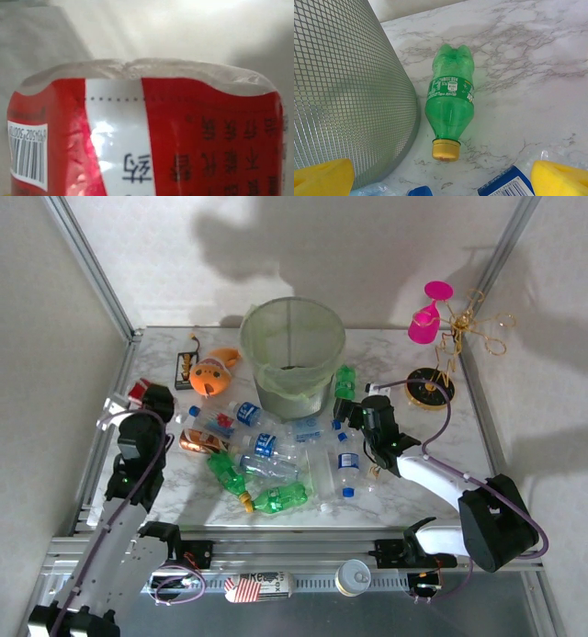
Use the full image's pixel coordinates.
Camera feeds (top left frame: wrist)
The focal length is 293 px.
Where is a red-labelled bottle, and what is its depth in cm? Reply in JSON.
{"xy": [148, 183], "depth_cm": 5.0}
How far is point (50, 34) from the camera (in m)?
0.526
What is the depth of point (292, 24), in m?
0.472
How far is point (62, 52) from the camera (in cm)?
53.4
